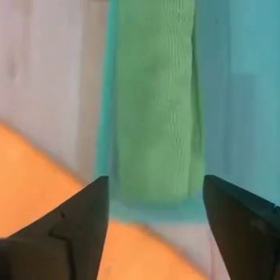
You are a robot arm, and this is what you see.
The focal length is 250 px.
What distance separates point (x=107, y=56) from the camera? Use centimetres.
It's about 21.4cm away.
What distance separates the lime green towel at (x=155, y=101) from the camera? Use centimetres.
It's about 16.9cm away.
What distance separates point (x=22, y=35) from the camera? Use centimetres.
It's about 20.6cm away.
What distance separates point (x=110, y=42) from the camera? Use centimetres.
It's about 21.6cm away.
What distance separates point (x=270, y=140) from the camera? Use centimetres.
It's about 22.5cm away.
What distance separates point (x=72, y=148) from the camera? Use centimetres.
It's about 20.4cm away.
